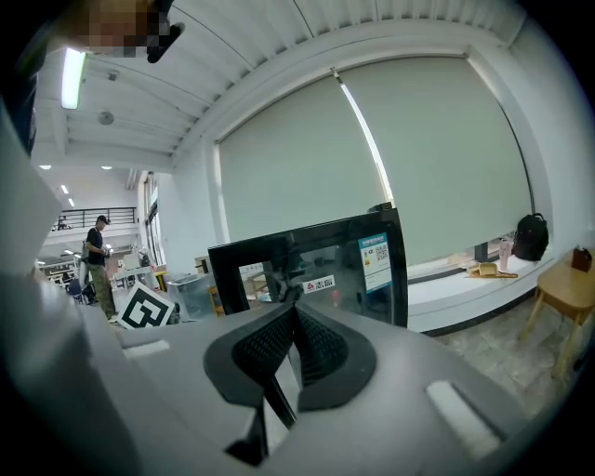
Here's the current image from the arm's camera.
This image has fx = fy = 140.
What depth would a depth sensor at the camera report for the spot at 199,153? Round it.
Around 5 feet
What depth would a depth sensor at the camera report for the spot at 172,226? Round it.
Around 7 feet
What depth would a depth sensor at the camera report for the spot at 314,182? Round it.
Around 4 feet
What depth would a depth sensor at the camera report for the spot at 332,122? Round it.
Around 3 feet
